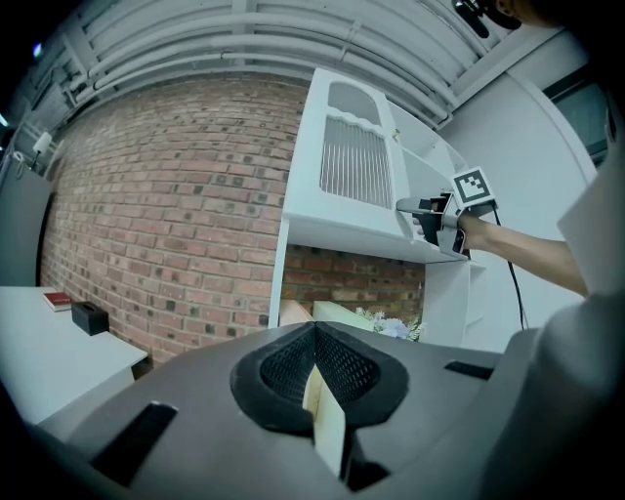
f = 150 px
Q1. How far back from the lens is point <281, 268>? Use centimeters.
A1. It's roughly 24.7 cm from the lens.

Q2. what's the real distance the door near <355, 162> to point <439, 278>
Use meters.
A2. Somewhere around 0.628 m.

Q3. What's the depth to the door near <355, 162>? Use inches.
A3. 12.2 in from the camera.

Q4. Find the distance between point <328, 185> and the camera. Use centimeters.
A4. Depth: 28.3 cm.

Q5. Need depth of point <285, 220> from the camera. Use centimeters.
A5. The camera is 25.6 cm from point <285, 220>.

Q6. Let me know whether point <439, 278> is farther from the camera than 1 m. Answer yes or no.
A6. no

